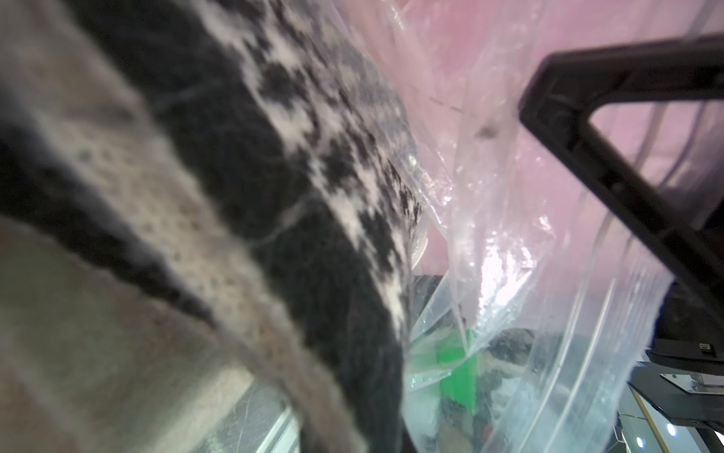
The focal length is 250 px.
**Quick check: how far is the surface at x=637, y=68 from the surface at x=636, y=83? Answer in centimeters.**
About 0.4 cm apart.

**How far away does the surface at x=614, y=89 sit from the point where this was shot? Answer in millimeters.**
The camera is 71 mm from the surface at x=614, y=89.

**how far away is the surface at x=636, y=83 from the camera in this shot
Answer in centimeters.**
Somewhere near 6.9 cm.

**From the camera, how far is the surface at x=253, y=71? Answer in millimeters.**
The camera is 60 mm from the surface at x=253, y=71.

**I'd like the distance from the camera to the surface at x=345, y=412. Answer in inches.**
Around 2.2 in.

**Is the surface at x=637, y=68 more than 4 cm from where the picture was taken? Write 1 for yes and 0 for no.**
1

